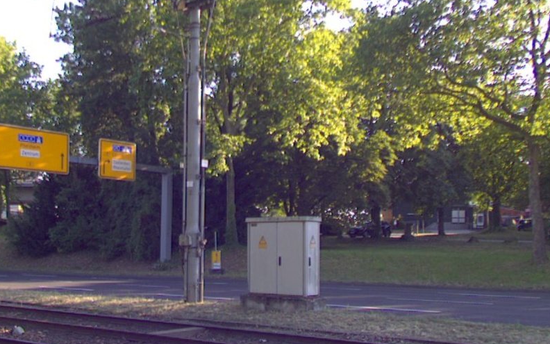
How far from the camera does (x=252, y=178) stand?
44.0 meters

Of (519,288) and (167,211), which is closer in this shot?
(519,288)

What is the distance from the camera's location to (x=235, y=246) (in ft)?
132

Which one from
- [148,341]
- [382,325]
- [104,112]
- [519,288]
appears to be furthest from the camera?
[104,112]

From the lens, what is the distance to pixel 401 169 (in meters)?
52.4

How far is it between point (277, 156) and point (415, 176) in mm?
18251

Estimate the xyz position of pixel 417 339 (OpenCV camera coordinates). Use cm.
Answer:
(210, 244, 1058)

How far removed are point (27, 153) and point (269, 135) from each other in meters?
16.3

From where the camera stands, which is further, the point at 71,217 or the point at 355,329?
the point at 71,217

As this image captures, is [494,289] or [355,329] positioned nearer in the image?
[355,329]

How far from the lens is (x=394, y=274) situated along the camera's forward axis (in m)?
31.8

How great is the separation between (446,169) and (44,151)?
44.4m

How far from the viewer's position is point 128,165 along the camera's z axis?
37.2 meters

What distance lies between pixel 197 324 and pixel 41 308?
4846 millimetres

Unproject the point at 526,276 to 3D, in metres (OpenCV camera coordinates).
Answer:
(9.81, 4.08, 28.73)

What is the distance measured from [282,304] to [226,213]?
2726cm

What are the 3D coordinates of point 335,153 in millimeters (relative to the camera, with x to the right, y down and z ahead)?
(3626, -1082, 44485)

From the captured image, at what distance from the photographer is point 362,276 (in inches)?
1269

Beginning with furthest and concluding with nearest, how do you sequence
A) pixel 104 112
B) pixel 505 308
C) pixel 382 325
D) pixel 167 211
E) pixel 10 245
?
pixel 10 245
pixel 104 112
pixel 167 211
pixel 505 308
pixel 382 325

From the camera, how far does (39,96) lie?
4699 centimetres

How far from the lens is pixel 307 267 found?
12934mm

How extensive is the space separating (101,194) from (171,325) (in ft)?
120

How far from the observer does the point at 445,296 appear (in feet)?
76.5
